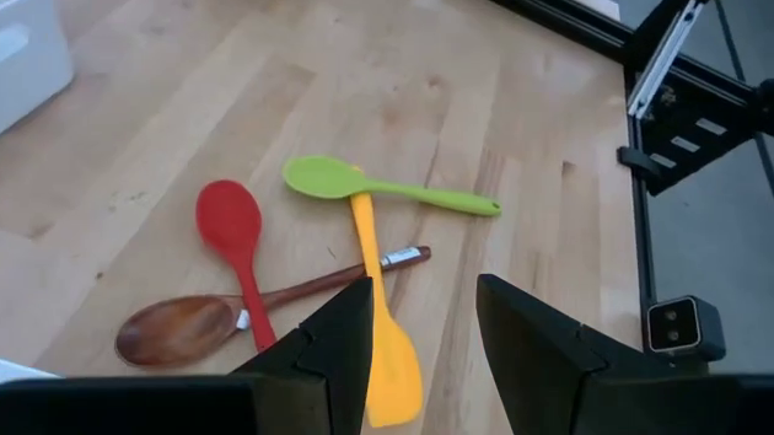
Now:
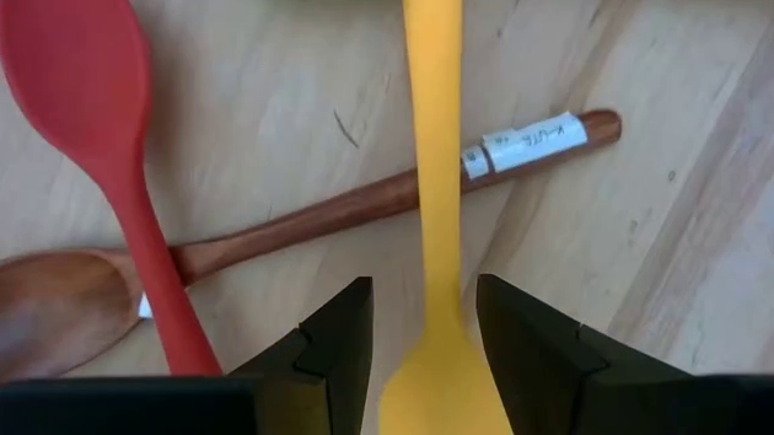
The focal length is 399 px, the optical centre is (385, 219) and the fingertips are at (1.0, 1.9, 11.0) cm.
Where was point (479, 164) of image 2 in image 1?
[385, 261]
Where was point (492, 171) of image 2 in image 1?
[390, 263]
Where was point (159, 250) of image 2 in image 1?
[255, 292]
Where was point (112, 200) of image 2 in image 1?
[237, 271]
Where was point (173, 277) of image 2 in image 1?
[261, 306]
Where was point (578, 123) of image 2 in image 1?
[416, 249]
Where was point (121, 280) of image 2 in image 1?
[228, 309]
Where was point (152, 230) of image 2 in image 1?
[253, 284]
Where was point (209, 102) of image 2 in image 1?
[274, 241]
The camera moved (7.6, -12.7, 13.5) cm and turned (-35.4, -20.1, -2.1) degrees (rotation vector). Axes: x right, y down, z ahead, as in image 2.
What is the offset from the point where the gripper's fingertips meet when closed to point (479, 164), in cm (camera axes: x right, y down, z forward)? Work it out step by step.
In image 1: (385, 261)
Lens distortion: small
Corrected for the turn = (385, 261) rotated by (35.4, 20.1, 2.1) degrees = (551, -13)
Shift in y = -13 - 164 = -177 px
Pixels from centre = -13 - 219 = -232 px
Depth = (focal length · move down - pixels from centre · move ahead) / shift = (399 · (-12.7) - (-232) · 13.5) / (-177) = (-5067.3 - (-3132)) / (-177) = -1935.3 / (-177) = 10.9 cm
Right of the camera = (x - centre x) · depth / focal length = (479 - 385) · 10.9 / 399 = 2.6 cm
Down from the camera = (y - centre y) · depth / focal length = (164 - 219) · 10.9 / 399 = -1.5 cm
Offset = (right, down, depth) - fingertips = (2.6, -1.5, 10.9) - (1.0, 1.9, 11.0) = (1.6, -3.4, -0.1) cm
Between the fingers? no
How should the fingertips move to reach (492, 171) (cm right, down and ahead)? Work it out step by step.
In image 1: (390, 263)
Lens distortion: small
Corrected for the turn = (390, 263) rotated by (35.4, 20.1, 2.1) degrees = (557, -10)
Shift in y = -10 - 171 = -181 px
Pixels from centre = -10 - 219 = -229 px
Depth = (focal length · move down - pixels from centre · move ahead) / shift = (399 · (-12.7) - (-229) · 13.5) / (-181) = (-5067.3 - (-3091.5)) / (-181) = -1975.8 / (-181) = 10.9 cm
Right of the camera = (x - centre x) · depth / focal length = (492 - 385) · 10.9 / 399 = 2.9 cm
Down from the camera = (y - centre y) · depth / focal length = (171 - 219) · 10.9 / 399 = -1.3 cm
Offset = (right, down, depth) - fingertips = (2.9, -1.3, 10.9) - (1.0, 1.9, 11.0) = (1.9, -3.2, -0.1) cm
Between the fingers? no
